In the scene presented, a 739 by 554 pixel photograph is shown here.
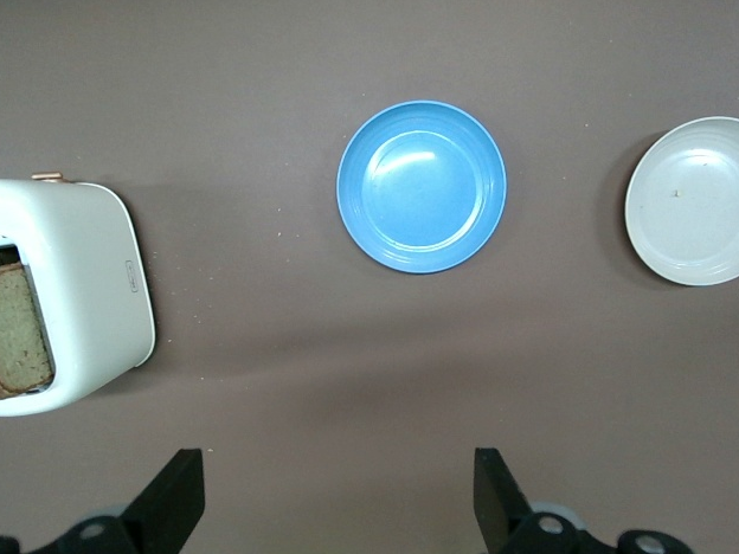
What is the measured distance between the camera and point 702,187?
1.815ft

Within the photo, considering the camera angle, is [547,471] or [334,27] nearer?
[334,27]

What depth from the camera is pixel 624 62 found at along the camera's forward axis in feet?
1.78

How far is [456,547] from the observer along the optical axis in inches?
24.63

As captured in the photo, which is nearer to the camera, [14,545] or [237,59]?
[14,545]

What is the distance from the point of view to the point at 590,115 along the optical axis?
55.0 cm

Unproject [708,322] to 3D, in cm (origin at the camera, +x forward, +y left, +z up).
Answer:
(58.2, -43.5, -5.9)

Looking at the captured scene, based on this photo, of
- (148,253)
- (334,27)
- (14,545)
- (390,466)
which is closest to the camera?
(14,545)

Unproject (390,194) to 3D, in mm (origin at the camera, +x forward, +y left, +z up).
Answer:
(556, -25, 99)

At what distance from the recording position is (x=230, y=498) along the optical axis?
2.024 feet

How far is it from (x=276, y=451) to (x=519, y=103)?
21.17 inches

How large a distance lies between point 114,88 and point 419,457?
59.9 centimetres

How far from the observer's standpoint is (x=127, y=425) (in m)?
0.60

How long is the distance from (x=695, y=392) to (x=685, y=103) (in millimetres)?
366

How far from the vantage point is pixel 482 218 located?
0.56m

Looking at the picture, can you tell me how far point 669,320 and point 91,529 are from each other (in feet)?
2.15

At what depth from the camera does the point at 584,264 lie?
573mm

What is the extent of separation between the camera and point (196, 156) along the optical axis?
556 mm

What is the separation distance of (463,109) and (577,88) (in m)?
0.14

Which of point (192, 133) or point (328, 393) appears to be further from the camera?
point (328, 393)

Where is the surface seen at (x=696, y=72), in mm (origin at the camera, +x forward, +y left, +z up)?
(542, -387, 242)

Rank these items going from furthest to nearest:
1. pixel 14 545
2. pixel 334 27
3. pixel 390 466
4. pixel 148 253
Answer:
pixel 390 466
pixel 148 253
pixel 334 27
pixel 14 545

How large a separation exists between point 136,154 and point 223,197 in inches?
4.53
